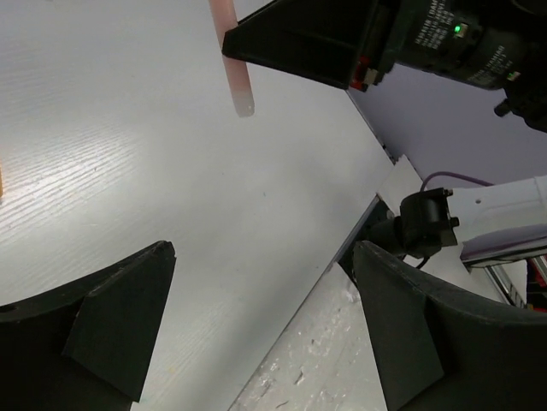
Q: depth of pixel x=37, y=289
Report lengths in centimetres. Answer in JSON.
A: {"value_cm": 26.8}
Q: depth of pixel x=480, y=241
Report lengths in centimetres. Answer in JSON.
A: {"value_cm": 76.8}
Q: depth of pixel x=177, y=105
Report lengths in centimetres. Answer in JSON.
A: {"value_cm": 41.6}
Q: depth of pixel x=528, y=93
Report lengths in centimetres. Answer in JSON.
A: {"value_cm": 22.8}
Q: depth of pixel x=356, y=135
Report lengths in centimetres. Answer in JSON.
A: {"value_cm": 67.4}
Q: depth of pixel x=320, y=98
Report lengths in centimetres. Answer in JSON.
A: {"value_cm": 63.3}
